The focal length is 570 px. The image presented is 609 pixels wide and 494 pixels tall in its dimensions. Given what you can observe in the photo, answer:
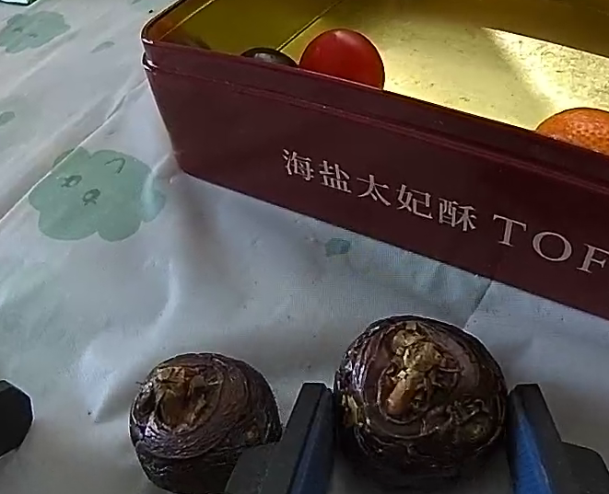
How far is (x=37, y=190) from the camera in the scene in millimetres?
203

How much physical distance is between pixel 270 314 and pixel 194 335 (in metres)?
0.021

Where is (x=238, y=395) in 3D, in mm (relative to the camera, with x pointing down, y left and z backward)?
(31, 15, -118)

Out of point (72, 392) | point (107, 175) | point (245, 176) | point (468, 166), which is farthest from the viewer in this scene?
point (107, 175)

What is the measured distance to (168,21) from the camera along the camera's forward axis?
17.2 centimetres

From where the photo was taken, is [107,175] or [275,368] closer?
[275,368]

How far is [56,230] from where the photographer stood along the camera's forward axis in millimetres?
186

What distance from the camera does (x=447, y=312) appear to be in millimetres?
141

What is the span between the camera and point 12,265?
179mm

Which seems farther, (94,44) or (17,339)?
(94,44)

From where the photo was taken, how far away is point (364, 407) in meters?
0.108

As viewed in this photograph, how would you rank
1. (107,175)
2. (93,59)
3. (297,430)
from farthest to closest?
(93,59)
(107,175)
(297,430)

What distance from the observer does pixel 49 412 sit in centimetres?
14.0

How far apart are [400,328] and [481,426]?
0.027 metres

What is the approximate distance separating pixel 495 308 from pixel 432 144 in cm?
4.7

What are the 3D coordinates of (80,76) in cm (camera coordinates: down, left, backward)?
(-8.2, 11.3, -25.5)

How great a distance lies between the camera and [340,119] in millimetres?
134

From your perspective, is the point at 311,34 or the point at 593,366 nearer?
the point at 593,366

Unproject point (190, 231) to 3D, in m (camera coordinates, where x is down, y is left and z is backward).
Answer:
(-0.005, 0.036, -0.175)

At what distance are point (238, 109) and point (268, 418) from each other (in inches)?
3.27

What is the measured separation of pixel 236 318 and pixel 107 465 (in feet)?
0.171

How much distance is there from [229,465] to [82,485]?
4.6cm

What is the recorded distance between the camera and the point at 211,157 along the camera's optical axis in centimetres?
17.7
